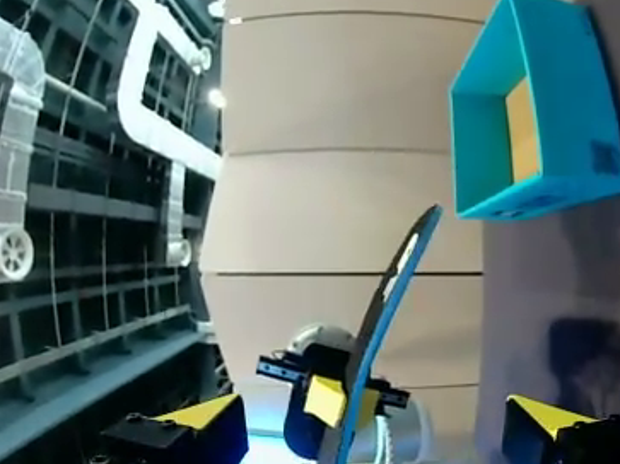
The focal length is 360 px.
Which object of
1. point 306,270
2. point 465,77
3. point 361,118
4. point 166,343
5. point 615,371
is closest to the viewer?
point 615,371

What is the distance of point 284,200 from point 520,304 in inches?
54.47

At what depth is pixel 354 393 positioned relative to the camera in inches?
7.08

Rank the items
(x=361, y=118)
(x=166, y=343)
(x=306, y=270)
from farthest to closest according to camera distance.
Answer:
(x=166, y=343) → (x=361, y=118) → (x=306, y=270)

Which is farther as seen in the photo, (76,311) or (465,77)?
(76,311)

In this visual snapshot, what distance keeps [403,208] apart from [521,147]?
114.9 centimetres

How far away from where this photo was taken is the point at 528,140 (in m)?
0.597

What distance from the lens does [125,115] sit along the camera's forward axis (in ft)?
14.006

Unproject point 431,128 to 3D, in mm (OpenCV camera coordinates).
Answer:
(649, -587, 1859)

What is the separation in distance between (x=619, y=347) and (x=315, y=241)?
58.38 inches

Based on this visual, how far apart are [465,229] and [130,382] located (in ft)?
17.758

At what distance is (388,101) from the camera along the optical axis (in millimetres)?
1840

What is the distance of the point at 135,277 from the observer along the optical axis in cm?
565.8

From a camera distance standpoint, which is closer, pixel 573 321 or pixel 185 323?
pixel 573 321

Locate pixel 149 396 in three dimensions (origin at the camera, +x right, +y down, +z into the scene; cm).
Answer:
(-294.8, 273.8, 540.5)

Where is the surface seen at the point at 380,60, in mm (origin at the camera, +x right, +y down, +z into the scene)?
(340, -941, 1774)

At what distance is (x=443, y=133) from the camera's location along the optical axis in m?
1.860

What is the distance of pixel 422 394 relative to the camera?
1.859m

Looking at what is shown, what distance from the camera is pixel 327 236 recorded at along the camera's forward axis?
1.758m

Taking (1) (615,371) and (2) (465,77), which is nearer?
(1) (615,371)

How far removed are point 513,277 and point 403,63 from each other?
4.851 ft

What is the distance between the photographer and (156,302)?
6.244 meters

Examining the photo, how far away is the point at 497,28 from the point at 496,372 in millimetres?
767
